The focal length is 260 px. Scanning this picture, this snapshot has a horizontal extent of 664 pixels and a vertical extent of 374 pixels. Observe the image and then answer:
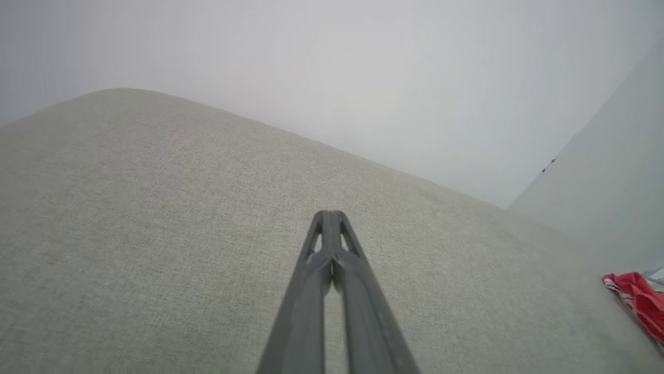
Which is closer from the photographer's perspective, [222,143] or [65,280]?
[65,280]

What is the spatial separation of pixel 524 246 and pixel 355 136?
0.41 m

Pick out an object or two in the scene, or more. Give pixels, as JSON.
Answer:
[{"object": "garment", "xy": [637, 304]}]

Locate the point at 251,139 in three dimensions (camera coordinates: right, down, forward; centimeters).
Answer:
(-12.0, -5.6, 39.0)

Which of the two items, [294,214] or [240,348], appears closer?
[240,348]

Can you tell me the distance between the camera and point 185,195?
252mm

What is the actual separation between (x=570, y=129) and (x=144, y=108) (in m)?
0.96

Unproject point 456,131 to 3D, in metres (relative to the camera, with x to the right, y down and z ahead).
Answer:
(0.322, -0.115, 0.657)

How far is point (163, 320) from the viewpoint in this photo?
0.547 ft

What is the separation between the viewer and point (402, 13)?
0.52 metres

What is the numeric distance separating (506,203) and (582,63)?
0.41 meters

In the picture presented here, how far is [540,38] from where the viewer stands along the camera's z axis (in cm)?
55.0

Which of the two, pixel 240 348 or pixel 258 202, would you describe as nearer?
pixel 240 348

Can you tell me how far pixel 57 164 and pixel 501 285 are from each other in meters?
0.50

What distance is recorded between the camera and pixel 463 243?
34.4 cm

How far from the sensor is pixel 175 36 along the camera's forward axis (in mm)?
522

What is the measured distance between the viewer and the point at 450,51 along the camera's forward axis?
1.828 feet

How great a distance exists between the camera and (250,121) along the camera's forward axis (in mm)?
465
